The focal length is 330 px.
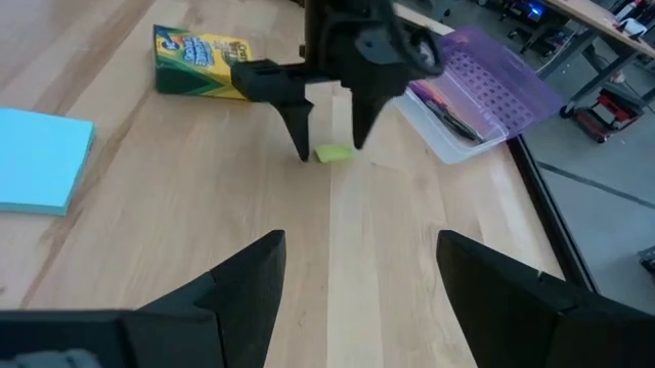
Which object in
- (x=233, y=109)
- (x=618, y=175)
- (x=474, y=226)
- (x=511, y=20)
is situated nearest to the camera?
(x=233, y=109)

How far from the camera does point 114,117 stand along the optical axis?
0.285 m

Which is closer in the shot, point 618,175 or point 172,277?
point 172,277

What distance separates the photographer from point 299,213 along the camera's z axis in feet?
0.985

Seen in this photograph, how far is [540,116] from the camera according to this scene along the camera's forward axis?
521 millimetres

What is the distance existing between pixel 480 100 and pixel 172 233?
1.478 ft

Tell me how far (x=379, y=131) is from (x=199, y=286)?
1.220 feet

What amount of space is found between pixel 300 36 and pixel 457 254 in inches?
18.15

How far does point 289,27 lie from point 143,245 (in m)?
0.377

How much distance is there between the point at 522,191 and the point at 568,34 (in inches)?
147.02

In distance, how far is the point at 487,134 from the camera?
1.564ft

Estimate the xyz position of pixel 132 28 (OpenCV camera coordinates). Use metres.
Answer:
(-0.214, -0.172, 0.358)

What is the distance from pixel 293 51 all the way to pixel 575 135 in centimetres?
322.4

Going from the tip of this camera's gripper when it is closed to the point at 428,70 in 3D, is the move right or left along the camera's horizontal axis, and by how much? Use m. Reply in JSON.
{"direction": "right", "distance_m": 0.061}

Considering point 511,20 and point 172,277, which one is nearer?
point 172,277

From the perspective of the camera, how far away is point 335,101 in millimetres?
419

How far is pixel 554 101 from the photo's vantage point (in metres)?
0.517

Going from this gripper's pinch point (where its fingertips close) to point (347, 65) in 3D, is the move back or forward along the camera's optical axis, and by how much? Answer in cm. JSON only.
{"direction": "forward", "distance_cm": 14.1}

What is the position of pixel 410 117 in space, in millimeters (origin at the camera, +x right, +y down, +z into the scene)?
(111, -94, 453)

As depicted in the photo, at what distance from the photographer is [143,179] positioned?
0.861ft

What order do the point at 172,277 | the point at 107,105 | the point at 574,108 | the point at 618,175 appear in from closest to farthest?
the point at 172,277, the point at 107,105, the point at 618,175, the point at 574,108

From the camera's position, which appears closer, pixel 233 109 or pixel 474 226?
pixel 233 109

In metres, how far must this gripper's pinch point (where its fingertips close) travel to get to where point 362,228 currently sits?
0.211

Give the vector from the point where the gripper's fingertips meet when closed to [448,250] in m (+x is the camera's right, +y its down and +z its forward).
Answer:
(0.025, 0.001, -0.011)

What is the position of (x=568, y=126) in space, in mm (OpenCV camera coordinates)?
(2102, -527, 2887)

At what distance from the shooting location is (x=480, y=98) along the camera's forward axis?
0.539 m

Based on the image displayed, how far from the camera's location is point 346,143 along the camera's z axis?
37.9cm
